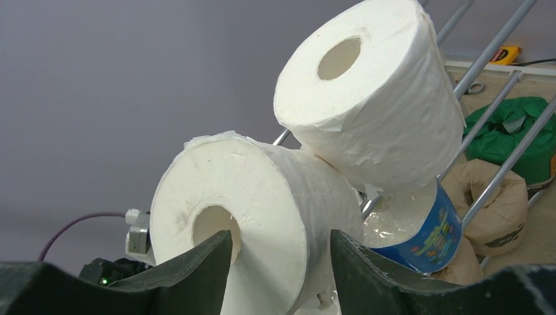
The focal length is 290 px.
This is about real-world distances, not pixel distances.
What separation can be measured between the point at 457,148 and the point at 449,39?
63.4 cm

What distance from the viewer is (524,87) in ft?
1.482

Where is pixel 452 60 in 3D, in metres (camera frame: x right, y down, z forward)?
(0.429, -0.255, 0.711)

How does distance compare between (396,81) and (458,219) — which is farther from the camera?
(458,219)

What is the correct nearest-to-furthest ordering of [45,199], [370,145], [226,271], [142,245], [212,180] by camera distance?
[226,271] < [212,180] < [370,145] < [142,245] < [45,199]

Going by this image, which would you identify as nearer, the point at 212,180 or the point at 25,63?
the point at 212,180

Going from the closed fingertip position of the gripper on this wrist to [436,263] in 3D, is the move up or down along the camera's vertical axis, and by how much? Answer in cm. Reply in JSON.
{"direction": "down", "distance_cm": 7.4}

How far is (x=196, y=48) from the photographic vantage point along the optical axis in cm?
61.4

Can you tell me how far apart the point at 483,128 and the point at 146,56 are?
62.0 centimetres

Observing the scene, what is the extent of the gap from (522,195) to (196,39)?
2.063ft

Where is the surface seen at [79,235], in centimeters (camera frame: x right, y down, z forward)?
(-48.6, 17.6, 67.0)

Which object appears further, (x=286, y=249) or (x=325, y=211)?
(x=325, y=211)

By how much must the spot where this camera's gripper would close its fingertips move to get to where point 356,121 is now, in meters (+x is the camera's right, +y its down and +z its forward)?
(0.044, -0.059, 0.017)

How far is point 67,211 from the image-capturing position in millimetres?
626

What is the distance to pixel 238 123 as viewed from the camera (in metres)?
0.722

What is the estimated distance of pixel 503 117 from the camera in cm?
40.4

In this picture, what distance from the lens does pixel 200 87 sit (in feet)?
2.129

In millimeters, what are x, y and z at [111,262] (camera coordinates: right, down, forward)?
(-250, 148, 410)

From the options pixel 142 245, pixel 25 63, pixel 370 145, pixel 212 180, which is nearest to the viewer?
pixel 212 180

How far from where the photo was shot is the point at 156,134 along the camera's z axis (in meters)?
0.643

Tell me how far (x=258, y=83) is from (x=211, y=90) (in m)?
0.117

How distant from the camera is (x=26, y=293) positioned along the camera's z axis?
30 millimetres

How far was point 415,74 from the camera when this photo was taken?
15.7 centimetres

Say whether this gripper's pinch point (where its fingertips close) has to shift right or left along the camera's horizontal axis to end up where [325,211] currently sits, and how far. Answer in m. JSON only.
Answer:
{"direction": "right", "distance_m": 0.024}

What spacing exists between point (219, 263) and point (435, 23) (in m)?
0.791

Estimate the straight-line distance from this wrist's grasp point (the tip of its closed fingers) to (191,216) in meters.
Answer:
0.047

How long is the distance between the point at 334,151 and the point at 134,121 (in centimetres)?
56.4
